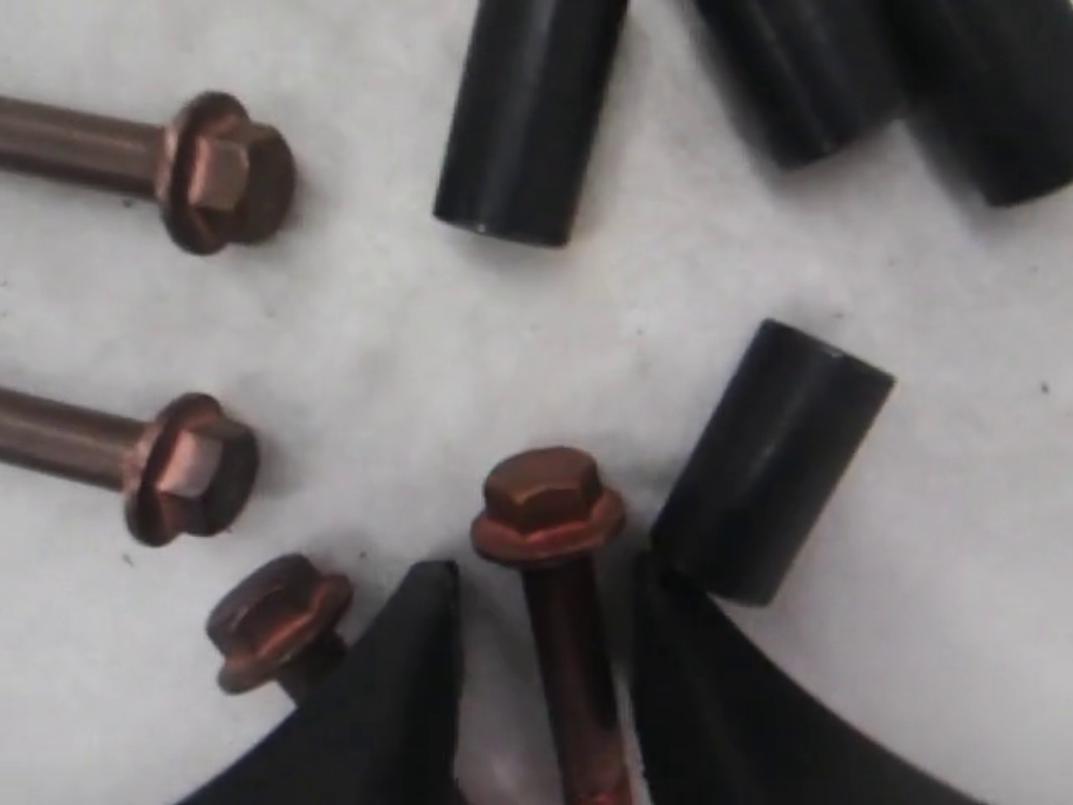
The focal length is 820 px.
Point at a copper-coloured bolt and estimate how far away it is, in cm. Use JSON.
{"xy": [185, 468], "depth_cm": 10.2}
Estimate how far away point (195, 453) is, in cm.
10.2
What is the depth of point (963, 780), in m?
0.129
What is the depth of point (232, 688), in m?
0.103
